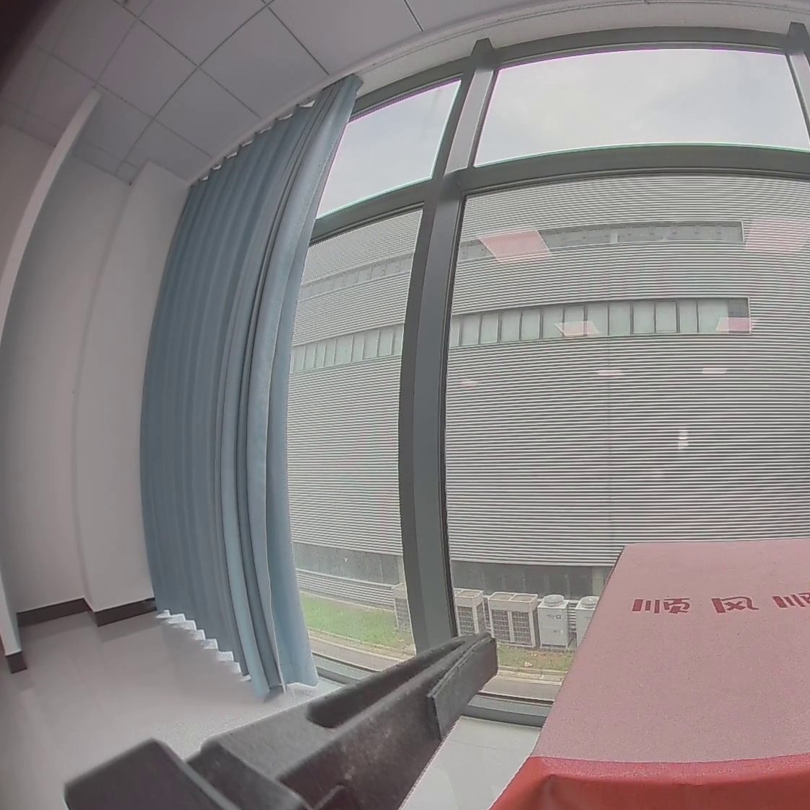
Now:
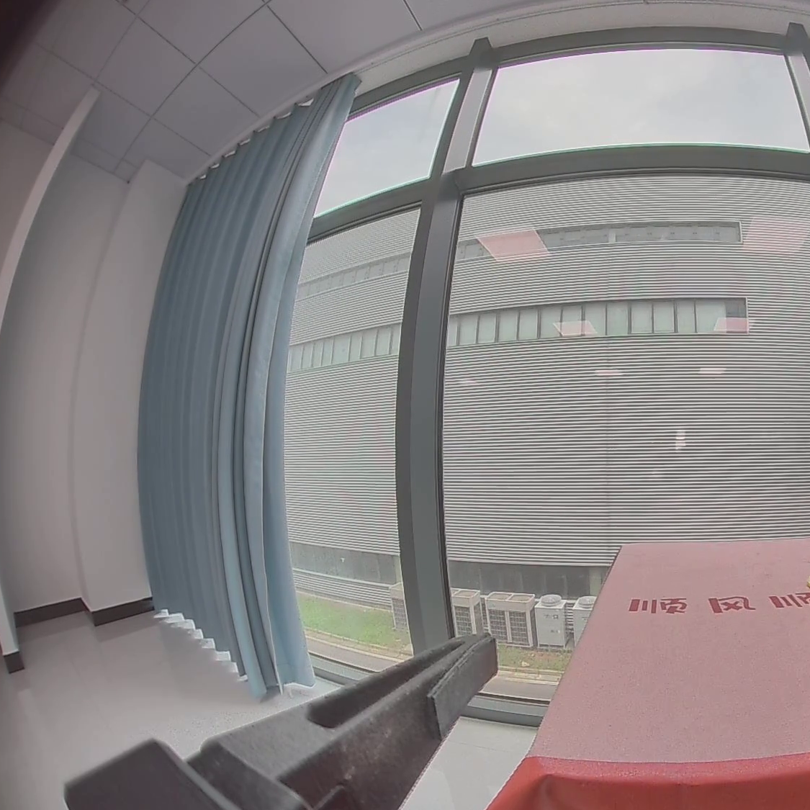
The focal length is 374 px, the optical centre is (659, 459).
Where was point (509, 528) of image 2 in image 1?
[512, 528]
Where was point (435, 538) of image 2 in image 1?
[438, 539]
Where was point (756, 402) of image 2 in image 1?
[758, 402]
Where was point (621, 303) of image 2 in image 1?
[623, 303]
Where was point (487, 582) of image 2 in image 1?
[490, 583]
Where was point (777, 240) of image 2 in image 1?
[780, 242]
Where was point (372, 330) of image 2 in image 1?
[375, 330]
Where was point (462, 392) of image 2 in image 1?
[467, 392]
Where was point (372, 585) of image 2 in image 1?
[375, 585]
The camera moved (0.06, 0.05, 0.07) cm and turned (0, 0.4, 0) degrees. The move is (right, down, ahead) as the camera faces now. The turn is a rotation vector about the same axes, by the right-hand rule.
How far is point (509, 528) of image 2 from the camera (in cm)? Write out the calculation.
Match in image 1: (512, 528)
Lens distortion: small
Corrected for the turn = (512, 528) rotated by (0, -0.4, 0) degrees = (509, 528)
Disparity in x = 509 - 509 = 0 px, too small to triangulate
Depth ≈ 117.9 cm
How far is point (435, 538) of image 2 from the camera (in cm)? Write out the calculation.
Match in image 1: (438, 539)
Lens distortion: too large to triangulate
Depth ≈ 113.8 cm
